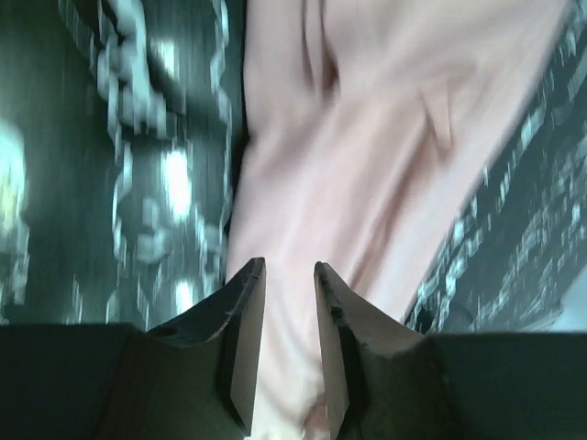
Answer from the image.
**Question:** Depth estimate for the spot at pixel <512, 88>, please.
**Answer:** 9.4 in

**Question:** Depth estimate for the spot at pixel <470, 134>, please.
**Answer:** 9.5 in

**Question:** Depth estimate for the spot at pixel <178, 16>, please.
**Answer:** 5.9 in

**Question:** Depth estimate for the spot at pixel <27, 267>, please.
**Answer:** 6.9 in

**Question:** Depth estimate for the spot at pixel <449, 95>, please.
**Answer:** 8.4 in

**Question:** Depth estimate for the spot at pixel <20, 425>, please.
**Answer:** 1.1 in

